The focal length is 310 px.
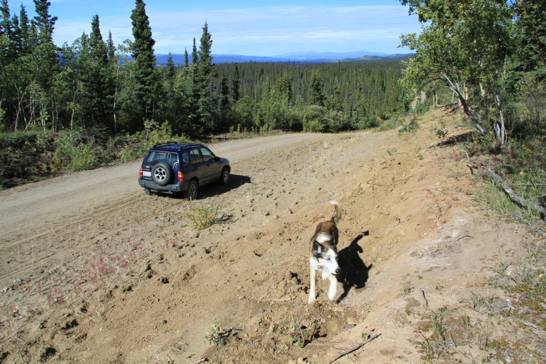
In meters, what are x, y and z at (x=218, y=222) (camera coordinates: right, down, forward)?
(-1.62, 1.21, 9.34)

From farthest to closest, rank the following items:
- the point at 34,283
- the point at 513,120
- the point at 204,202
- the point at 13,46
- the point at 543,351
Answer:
1. the point at 13,46
2. the point at 204,202
3. the point at 513,120
4. the point at 34,283
5. the point at 543,351

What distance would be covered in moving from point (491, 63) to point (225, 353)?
369 inches

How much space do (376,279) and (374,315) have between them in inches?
45.2

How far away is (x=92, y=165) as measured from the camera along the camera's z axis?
54.0ft

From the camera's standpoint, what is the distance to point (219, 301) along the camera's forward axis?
543 cm

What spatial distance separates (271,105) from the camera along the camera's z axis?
39.7 meters

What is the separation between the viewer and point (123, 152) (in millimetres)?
18656

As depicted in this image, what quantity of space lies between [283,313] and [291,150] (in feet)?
57.0

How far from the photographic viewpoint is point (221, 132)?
35.9 m

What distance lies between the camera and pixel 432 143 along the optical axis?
435 inches

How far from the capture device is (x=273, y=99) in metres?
42.1

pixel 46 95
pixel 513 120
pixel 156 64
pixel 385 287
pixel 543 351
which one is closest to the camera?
pixel 543 351

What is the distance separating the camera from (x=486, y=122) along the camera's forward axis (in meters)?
8.61

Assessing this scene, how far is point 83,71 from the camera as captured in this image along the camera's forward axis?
2212 centimetres

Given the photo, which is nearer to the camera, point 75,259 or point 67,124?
point 75,259

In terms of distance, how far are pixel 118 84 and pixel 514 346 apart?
92.0 ft

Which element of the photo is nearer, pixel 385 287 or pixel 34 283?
pixel 385 287

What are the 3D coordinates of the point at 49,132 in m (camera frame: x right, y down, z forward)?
(-13.10, -2.90, 18.44)

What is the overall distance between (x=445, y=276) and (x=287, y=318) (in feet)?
8.02

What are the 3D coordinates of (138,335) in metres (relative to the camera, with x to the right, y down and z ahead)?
(-2.05, 2.33, 4.77)

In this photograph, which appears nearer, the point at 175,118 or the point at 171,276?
the point at 171,276

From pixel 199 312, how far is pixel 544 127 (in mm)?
10146
